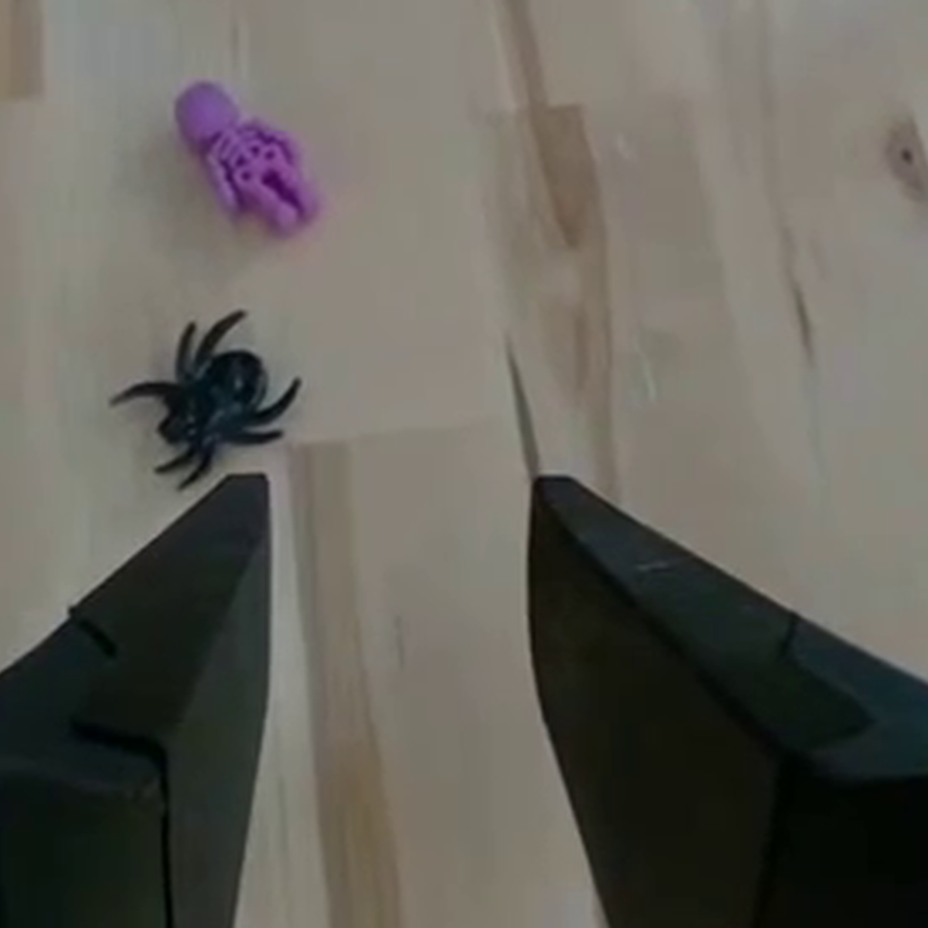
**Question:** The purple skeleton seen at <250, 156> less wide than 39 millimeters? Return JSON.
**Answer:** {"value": true}

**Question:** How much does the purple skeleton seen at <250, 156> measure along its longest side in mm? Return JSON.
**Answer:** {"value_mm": 35}

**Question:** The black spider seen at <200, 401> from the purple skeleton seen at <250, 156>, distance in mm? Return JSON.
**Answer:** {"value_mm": 48}

